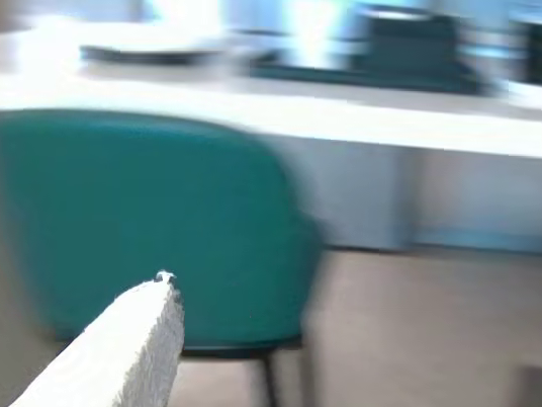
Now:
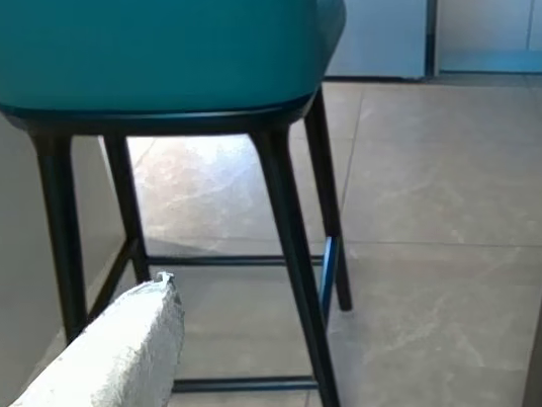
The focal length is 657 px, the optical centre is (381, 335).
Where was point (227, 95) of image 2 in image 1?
[233, 337]
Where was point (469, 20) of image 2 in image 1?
[439, 203]
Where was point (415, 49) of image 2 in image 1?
[386, 224]
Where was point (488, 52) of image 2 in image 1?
[455, 230]
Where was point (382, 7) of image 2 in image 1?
[362, 189]
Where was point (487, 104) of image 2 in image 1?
[453, 278]
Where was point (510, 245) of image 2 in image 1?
out of view
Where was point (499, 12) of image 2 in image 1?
[465, 198]
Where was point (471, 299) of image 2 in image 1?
out of view
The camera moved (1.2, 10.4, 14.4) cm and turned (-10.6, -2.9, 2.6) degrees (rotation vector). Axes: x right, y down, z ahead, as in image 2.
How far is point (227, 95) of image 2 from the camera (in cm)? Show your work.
Same point in image 1: (233, 337)
Lens distortion: small
Corrected for the turn = (233, 337) rotated by (10.6, 2.9, -2.6) degrees = (263, 221)
Parallax in y = 221 - 95 = 126 px
Pixels from centre = 221 - 335 = -114 px
Depth = (focal length * move down - pixels from centre * move ahead) / parallax = (657 * 10.4 - (-114) * 14.4) / 126 = (6832.8 - (-1641.6)) / 126 = 8474.4 / 126 = 67.3 cm
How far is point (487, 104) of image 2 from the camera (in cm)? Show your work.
Same point in image 1: (453, 278)
Lens distortion: small
Corrected for the turn = (453, 278) rotated by (10.6, 2.9, -2.6) degrees = (484, 147)
Parallax in y = 147 - 104 = 43 px
Pixels from centre = 147 - 335 = -188 px
Depth = (focal length * move down - pixels from centre * move ahead) / parallax = (657 * 10.4 - (-188) * 14.4) / 43 = (6832.8 - (-2707.2)) / 43 = 9540 / 43 = 221.9 cm
